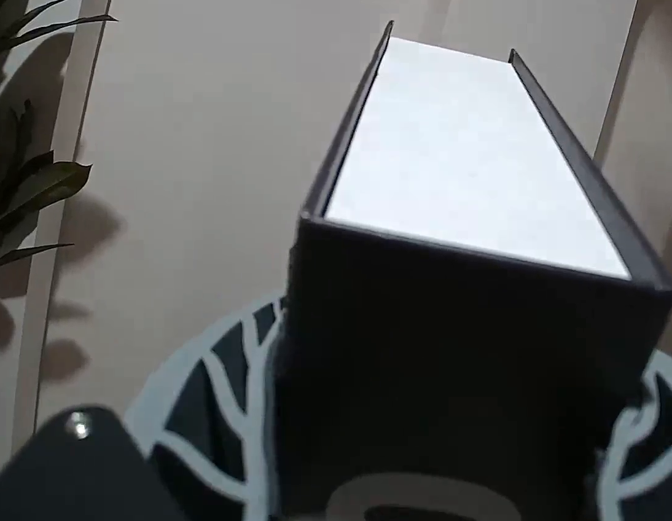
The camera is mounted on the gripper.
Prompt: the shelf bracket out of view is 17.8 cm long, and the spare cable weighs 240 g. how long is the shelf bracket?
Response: the shelf bracket is 17.8 cm long.

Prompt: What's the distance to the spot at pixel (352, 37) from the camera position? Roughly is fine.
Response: 5 feet

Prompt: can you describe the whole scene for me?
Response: a big black boxy object with a bright white top fills much of the view, with a dark and pale blue patterned thing behind it. green leaves poke in on the left and cast shadows on a plain beige-grey surface. a dark rounded piece with a shiny screw, probably part of the gripper, shows in the bottom left corner.

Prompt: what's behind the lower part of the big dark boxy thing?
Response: there's a dark thing with a pale blue pattern behind it.

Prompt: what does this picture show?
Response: it's a close view of a black, book-like or box-like object with a white top, in front of a plain light background with some plant leaves off to the side.

